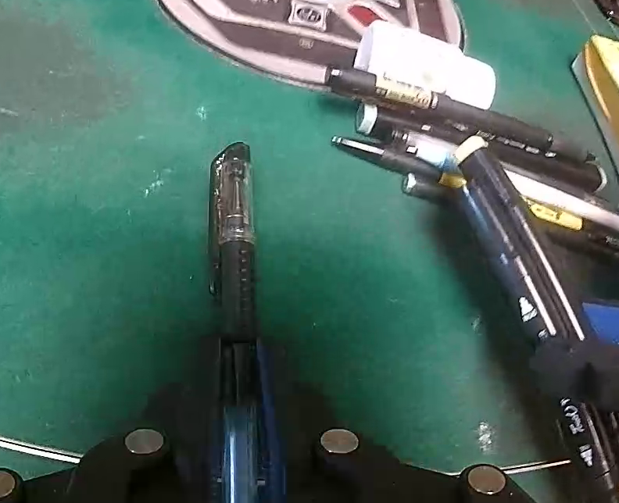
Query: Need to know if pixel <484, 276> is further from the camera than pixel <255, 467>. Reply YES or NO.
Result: YES
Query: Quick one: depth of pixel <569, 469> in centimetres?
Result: About 16.7 cm
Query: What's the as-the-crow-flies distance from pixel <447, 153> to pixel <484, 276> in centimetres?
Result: About 5.4 cm
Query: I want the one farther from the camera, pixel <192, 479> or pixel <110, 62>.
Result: Pixel <110, 62>
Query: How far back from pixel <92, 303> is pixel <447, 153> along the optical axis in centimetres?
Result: About 5.0 cm
